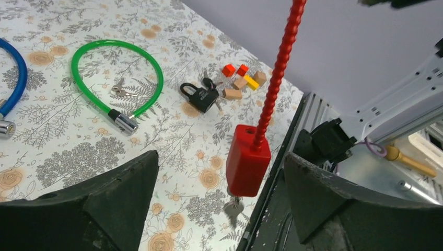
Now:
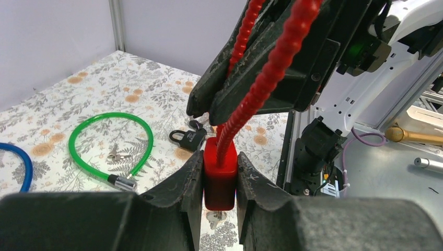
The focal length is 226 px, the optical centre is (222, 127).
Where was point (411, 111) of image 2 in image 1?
[412, 137]
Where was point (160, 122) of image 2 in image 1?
[173, 69]
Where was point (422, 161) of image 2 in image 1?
[405, 184]
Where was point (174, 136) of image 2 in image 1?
[185, 88]
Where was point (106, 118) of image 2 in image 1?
[116, 46]
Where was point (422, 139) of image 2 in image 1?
[412, 165]
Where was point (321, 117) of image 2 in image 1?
[339, 120]
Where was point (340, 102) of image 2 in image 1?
[365, 110]
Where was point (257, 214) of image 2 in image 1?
on the gripper
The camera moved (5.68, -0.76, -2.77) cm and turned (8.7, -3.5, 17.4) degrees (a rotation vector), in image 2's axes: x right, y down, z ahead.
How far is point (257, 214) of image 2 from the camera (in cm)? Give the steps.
Same point in image 1: it moves with the camera, so can't triangulate
Estimated depth ≈ 5.7 cm
